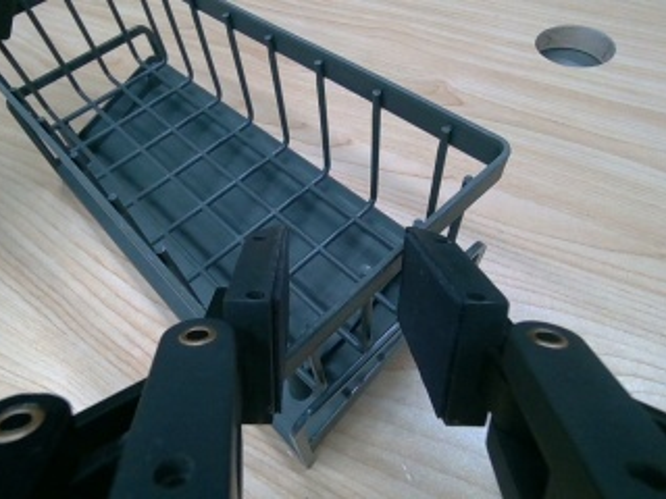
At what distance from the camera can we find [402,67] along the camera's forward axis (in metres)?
0.316

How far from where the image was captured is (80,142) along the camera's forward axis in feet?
0.807

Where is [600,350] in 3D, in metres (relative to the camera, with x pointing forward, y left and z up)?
(0.196, -0.113, -0.043)

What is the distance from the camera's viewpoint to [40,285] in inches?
9.15

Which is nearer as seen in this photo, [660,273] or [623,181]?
[660,273]

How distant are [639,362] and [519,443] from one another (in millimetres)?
159

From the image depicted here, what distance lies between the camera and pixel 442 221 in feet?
0.382

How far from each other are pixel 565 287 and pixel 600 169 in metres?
0.082

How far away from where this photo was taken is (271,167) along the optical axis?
9.88 inches

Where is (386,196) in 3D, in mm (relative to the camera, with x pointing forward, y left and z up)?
(251, -29, 29)

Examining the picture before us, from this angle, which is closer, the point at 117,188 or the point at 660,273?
the point at 660,273

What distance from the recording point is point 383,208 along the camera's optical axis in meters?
0.247

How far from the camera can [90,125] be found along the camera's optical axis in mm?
279

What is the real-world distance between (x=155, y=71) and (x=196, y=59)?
0.257 ft

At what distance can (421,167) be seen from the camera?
0.261 m

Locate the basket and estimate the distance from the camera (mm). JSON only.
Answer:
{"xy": [211, 177], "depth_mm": 251}

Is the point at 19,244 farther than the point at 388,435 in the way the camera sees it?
Yes

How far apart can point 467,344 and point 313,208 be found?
0.546 feet
